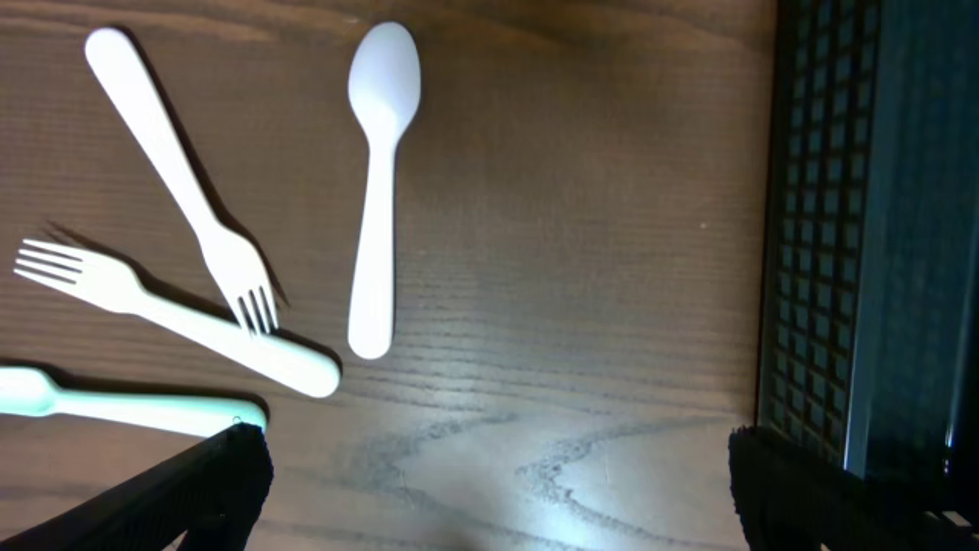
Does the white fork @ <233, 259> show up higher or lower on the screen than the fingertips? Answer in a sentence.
The white fork @ <233, 259> is higher in the camera image.
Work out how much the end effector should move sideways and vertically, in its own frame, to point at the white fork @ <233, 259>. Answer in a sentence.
To center the white fork @ <233, 259> on the tool axis, the gripper moves 127 mm to the left and 27 mm down.
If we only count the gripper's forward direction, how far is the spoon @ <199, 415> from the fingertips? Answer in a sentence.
The spoon @ <199, 415> lies ahead of the gripper tips, along the gripper axis, by 125 mm.
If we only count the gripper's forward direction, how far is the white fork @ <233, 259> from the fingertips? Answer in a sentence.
The white fork @ <233, 259> lies ahead of the gripper tips, along the gripper axis, by 150 mm.
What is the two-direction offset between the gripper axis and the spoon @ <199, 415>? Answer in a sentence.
To center the spoon @ <199, 415> on the tool axis, the gripper moves 150 mm to the left and 104 mm down.
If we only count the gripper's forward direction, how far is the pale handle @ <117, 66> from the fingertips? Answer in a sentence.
The pale handle @ <117, 66> lies ahead of the gripper tips, along the gripper axis, by 177 mm.
